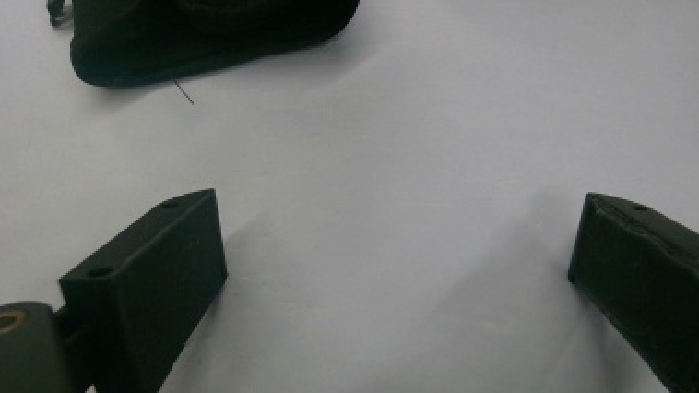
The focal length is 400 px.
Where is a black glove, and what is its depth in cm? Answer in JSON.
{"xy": [203, 32], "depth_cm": 12.5}
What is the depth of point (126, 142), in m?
0.12
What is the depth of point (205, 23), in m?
0.12
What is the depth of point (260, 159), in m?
0.12
